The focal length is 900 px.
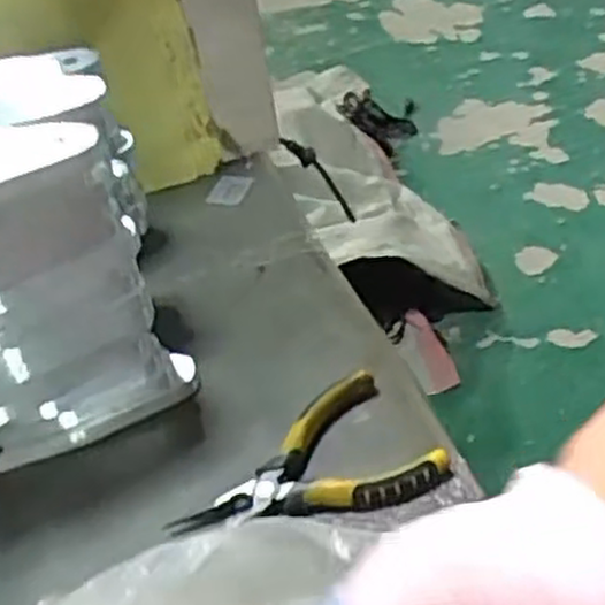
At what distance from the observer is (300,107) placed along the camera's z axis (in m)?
1.960

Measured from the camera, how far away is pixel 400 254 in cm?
162.0

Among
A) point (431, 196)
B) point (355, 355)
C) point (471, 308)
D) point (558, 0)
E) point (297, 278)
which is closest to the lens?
point (355, 355)

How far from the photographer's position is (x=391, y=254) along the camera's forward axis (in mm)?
1594

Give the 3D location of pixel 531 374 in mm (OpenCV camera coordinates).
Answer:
(411, 129, 1581)

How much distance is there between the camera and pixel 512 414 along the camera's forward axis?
58.57 inches

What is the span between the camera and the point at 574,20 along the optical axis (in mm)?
2533

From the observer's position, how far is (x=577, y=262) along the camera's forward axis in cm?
177.5

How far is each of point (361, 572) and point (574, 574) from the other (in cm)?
7.7

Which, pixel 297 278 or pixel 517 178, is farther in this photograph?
pixel 517 178

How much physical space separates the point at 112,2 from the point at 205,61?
0.080 meters

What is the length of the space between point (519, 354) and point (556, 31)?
1.289 m

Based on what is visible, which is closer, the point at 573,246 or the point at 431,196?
the point at 573,246

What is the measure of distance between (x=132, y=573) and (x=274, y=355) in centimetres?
27.2

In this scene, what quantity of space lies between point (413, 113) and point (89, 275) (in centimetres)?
188.7

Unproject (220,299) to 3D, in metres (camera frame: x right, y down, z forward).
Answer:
(-0.060, -0.002, 0.674)

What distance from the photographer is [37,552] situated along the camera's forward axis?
0.515m

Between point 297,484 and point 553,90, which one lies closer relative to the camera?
point 297,484

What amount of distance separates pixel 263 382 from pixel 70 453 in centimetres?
12.7

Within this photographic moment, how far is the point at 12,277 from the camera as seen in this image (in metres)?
0.500

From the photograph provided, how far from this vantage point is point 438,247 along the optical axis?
5.687 ft

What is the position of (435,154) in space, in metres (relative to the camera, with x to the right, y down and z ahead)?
(0.322, -0.356, 2.172)

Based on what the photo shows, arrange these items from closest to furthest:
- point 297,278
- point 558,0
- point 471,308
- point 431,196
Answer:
1. point 297,278
2. point 471,308
3. point 431,196
4. point 558,0
